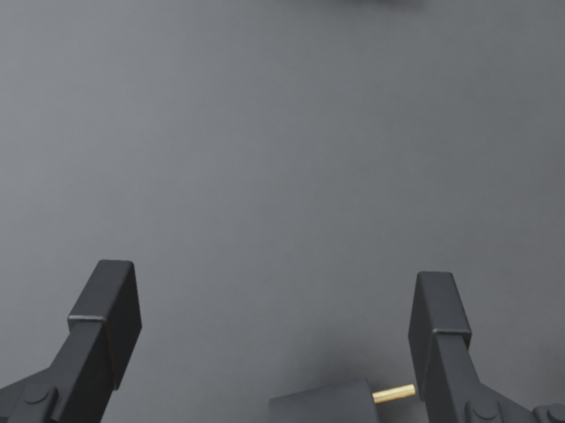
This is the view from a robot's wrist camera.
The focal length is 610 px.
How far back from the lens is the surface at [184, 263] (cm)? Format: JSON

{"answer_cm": 24.4}

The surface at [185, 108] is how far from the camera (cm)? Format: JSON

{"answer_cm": 25.3}

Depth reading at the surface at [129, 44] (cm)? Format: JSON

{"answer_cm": 25.8}

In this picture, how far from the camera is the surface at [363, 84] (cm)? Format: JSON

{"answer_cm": 25.2}

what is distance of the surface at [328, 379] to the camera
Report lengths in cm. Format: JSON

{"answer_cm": 23.5}

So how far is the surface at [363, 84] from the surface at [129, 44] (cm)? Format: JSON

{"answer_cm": 10.0}

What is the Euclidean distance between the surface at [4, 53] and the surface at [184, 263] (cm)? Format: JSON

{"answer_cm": 11.8}

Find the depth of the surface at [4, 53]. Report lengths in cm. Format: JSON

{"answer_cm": 26.0}

